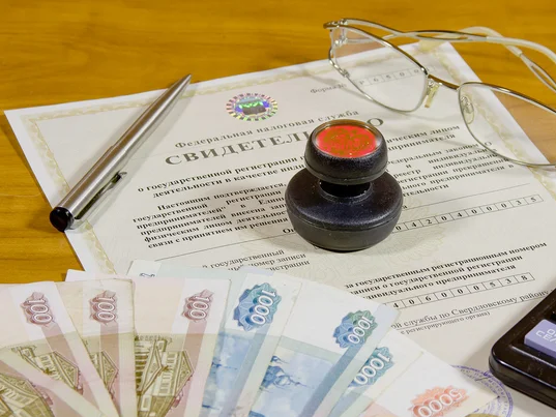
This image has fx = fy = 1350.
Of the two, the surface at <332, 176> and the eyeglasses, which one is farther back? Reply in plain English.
Of the surface at <332, 176> and the eyeglasses, the camera is farther from the eyeglasses.
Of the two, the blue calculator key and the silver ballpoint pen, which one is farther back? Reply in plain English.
Of the blue calculator key and the silver ballpoint pen, the camera is farther from the silver ballpoint pen.
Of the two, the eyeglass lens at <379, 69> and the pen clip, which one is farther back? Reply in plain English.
Of the eyeglass lens at <379, 69> and the pen clip, the camera is farther from the eyeglass lens.
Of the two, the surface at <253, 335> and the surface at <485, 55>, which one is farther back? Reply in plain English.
Of the surface at <253, 335> and the surface at <485, 55>, the camera is farther from the surface at <485, 55>.
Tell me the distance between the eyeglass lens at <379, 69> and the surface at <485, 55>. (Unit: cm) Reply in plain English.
The Euclidean distance from the eyeglass lens at <379, 69> to the surface at <485, 55> measures 5.4cm.
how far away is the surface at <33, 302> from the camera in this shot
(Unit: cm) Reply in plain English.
The depth of the surface at <33, 302> is 50.0cm.
